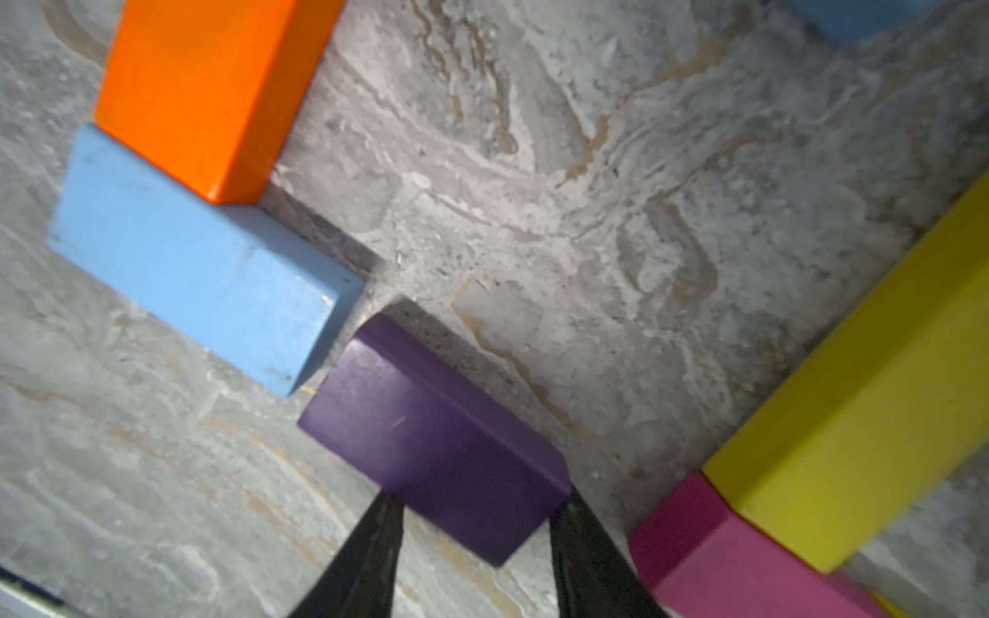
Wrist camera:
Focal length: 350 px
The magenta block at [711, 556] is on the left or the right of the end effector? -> Pretty sure it's right.
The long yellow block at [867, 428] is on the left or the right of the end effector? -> Pretty sure it's right.
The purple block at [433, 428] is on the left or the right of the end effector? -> Pretty sure it's left.
